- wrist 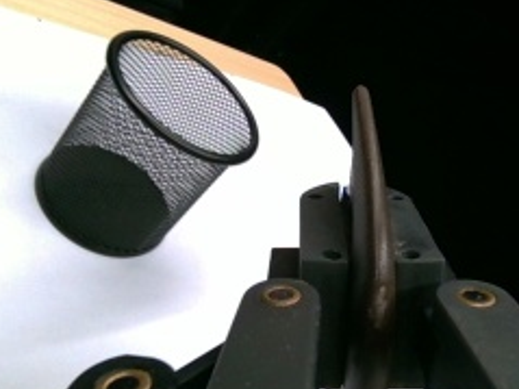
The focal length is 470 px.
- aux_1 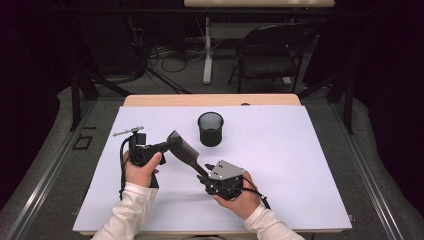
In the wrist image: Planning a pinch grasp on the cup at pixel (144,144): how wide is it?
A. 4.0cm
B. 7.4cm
B.
